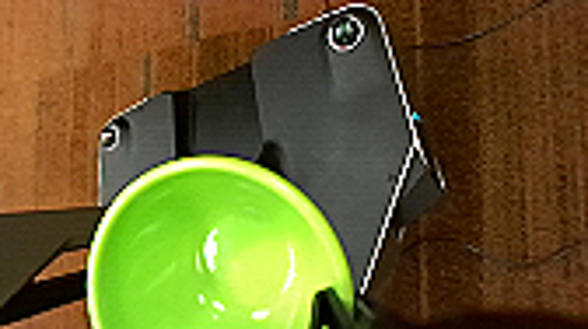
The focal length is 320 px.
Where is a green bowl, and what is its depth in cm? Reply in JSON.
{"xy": [218, 253], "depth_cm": 16.7}
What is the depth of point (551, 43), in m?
0.620
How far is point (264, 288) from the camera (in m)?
0.161
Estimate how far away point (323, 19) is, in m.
0.487
